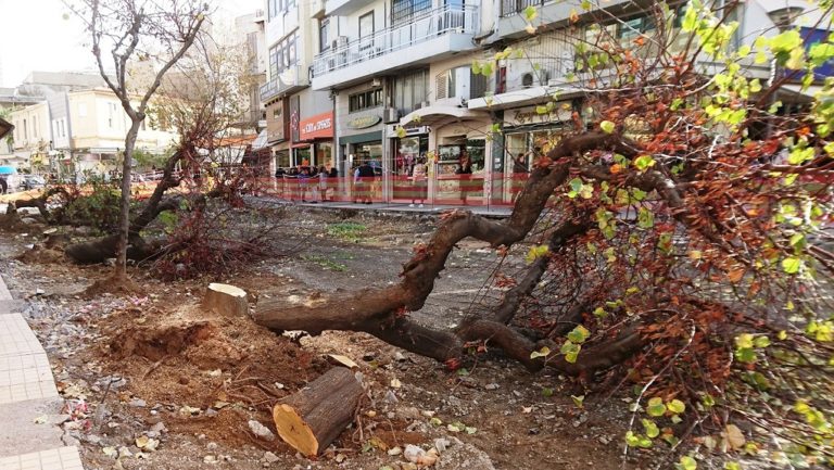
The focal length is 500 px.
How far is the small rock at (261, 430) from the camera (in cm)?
319.5
